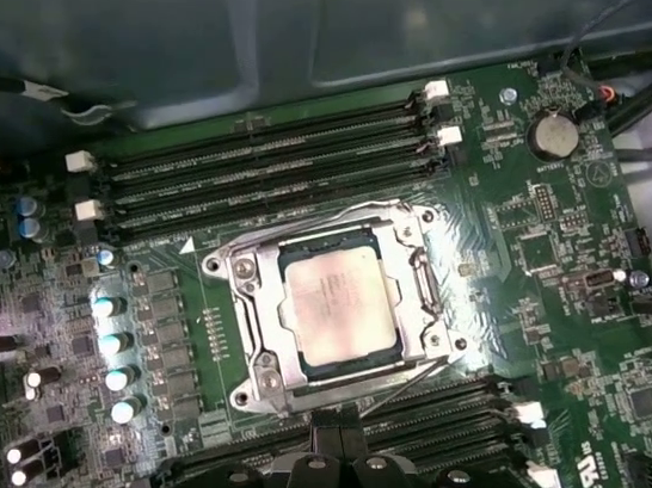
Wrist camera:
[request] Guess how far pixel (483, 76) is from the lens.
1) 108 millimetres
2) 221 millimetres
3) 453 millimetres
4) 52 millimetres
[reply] 2
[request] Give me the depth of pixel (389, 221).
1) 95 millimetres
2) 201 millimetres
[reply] 2
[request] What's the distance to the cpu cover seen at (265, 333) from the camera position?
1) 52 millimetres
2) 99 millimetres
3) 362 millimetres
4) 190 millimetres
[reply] 4
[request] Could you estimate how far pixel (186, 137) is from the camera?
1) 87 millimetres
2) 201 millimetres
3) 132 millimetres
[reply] 2
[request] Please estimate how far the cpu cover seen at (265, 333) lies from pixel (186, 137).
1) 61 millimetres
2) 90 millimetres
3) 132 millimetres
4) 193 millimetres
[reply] 2
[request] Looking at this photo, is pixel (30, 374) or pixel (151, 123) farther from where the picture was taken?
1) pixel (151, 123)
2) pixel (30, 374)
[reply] 1
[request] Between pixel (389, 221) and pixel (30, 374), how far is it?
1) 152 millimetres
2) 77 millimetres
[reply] 1
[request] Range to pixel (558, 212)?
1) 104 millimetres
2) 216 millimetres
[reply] 2
